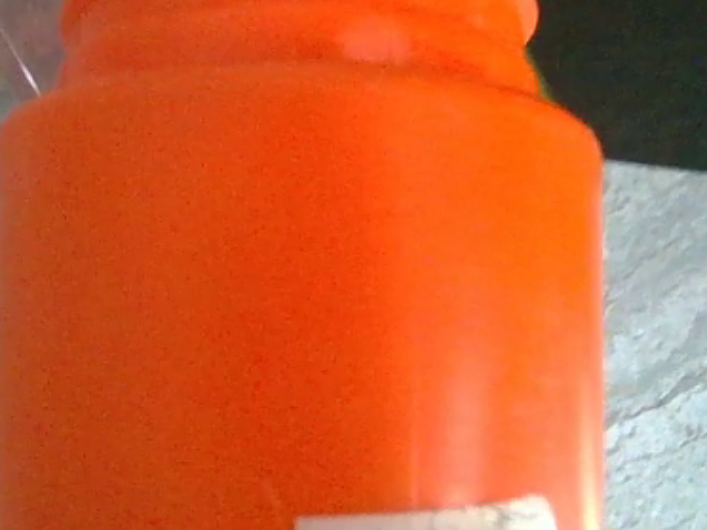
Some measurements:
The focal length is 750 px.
Question: How much farther away does point [571, 67] sit than point [523, 285]? Tell me briefly.
Answer: About 60mm.

Question: Distance from camera to point [12, 164]: does it exceed 40mm? Yes or no?
Answer: Yes.

Question: How far away from the viewer does point [565, 500] sit? Answer in a sentence.
Answer: The depth is 59mm.

